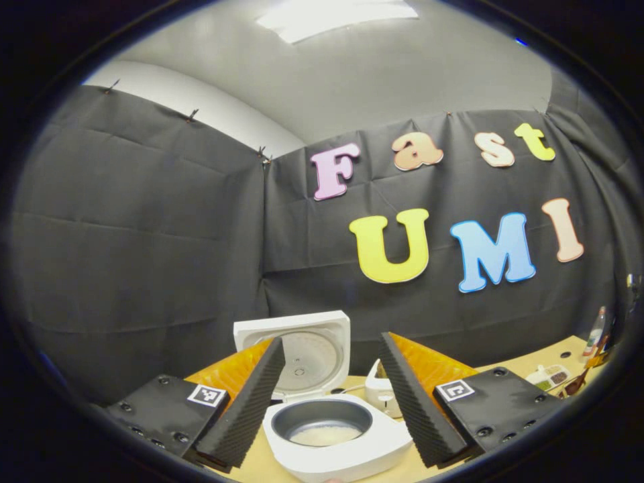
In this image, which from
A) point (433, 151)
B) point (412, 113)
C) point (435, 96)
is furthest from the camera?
point (412, 113)

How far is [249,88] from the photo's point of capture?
1.942m

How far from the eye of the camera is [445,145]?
79.4 centimetres

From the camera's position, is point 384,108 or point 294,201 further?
point 384,108

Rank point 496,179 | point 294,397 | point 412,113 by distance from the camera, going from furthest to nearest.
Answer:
1. point 412,113
2. point 496,179
3. point 294,397

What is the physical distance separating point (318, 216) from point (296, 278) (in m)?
0.372

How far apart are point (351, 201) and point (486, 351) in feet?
3.262

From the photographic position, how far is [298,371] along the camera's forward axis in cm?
40.7

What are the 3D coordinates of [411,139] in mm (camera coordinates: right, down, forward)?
(450, -590, 903)

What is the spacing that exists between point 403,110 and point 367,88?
0.578 metres

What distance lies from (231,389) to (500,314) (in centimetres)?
90.8

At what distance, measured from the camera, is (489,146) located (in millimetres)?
661

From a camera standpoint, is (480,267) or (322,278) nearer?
(480,267)

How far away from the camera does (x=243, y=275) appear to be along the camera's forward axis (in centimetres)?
105.7

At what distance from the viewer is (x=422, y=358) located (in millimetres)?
97

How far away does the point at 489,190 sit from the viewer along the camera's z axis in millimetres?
659

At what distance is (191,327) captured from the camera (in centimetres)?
70.9

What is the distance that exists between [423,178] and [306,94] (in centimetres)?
227.9

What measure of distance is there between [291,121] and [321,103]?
1.923 feet

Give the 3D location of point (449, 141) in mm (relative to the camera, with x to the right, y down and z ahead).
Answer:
(606, -546, 783)

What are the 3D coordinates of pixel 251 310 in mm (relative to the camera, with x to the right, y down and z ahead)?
(-374, 413, 1031)

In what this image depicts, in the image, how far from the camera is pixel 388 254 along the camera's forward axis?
85.7 centimetres
